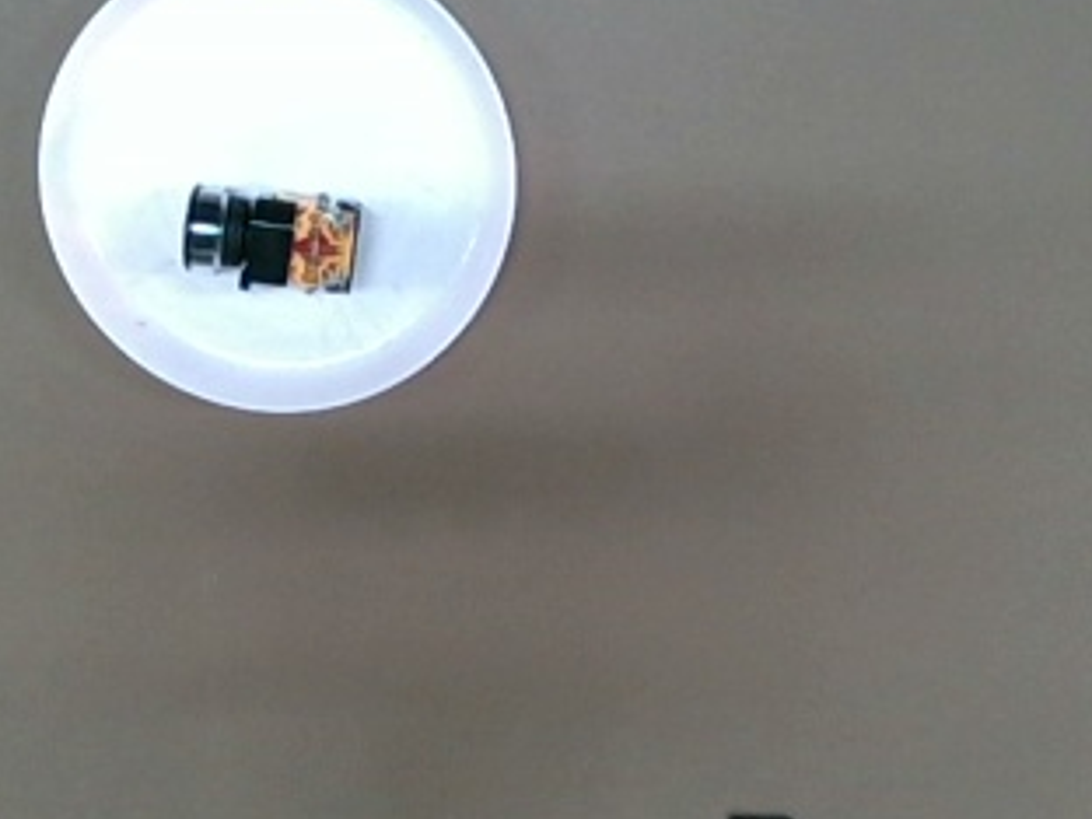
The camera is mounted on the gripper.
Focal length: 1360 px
Hey, how wide's the round white plate seen at column 260, row 61 (inches)?

7.3 in.

